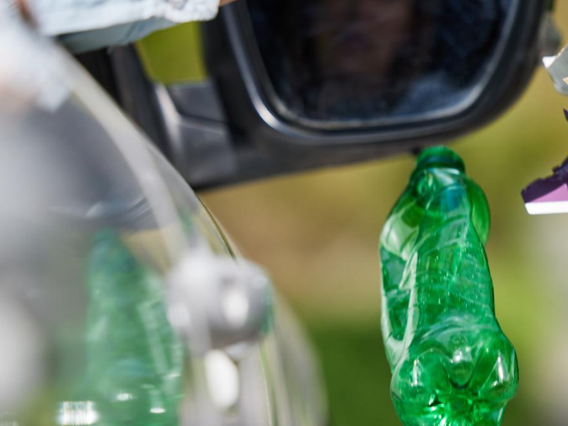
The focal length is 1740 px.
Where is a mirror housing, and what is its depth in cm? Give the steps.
Location: (289, 140)
Endpoints: (161, 143), (553, 23)
Size in the image = √((553 − 161)² + (143 − 23)²) = 410 px
Real size ≈ 24.7 cm
Depth = focal length × real size ÷ size in the image = 1740 × 24.7 ÷ 410 = 104.8 cm
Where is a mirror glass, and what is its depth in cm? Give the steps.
Location: (386, 36)
Endpoints: (263, 68), (516, 0)
Size in the image = √((516 − 263)² + (68 − 0)²) = 262 px
Real size ≈ 16.2 cm
Depth = focal length × real size ÷ size in the image = 1740 × 16.2 ÷ 262 = 107.6 cm
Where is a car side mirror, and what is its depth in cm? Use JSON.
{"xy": [362, 61], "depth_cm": 108.6}
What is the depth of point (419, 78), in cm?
108.6
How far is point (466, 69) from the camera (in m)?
1.075
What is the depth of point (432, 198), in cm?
78.3
